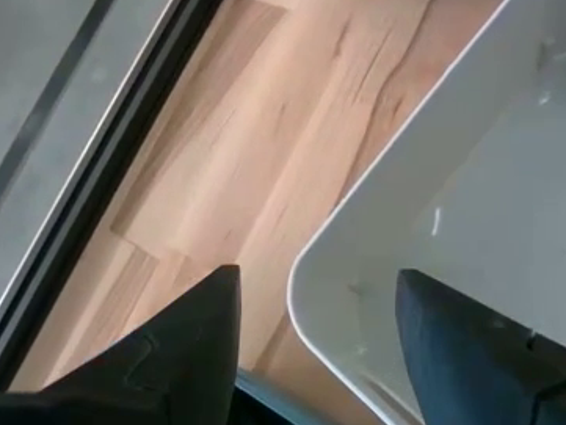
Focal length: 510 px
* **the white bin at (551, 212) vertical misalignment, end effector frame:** 0.03 m down
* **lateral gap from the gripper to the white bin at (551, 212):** 0.12 m right
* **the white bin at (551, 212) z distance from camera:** 0.23 m
